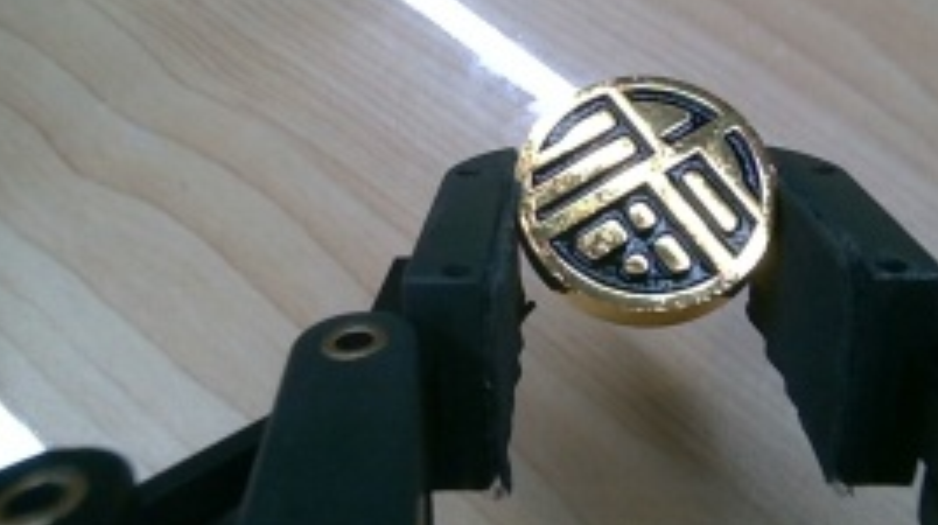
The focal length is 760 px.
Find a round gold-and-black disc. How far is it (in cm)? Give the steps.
Position in the image: (645, 197)
Edge pixels: (519, 201), (775, 201)
Size in the image = 775 - 519 = 256 px
True size ≈ 3.0 cm
Depth = focal length * true size / size in the image = 760 * 3.0 / 256 = 8.9 cm
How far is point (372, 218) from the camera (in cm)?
15.0
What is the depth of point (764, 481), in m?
0.125
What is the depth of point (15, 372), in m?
0.137
